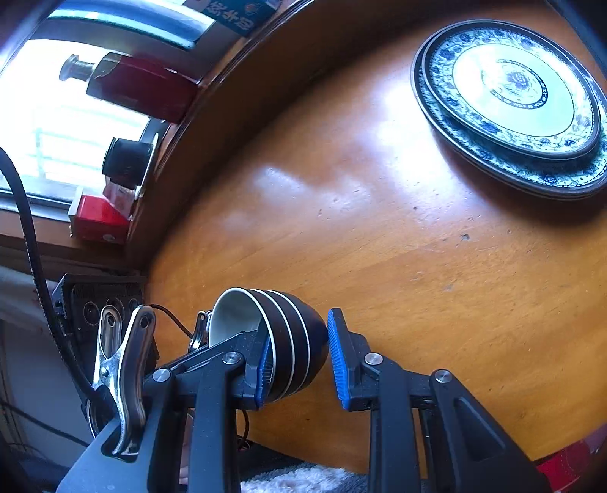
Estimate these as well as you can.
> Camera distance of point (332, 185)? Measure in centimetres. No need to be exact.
approximately 19 cm
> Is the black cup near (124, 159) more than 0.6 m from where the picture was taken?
no
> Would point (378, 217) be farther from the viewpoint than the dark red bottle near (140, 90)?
no
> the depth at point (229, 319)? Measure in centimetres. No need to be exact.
approximately 14 cm
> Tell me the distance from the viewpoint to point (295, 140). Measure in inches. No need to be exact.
approximately 9 in
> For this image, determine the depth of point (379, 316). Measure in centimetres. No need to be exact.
approximately 15 cm
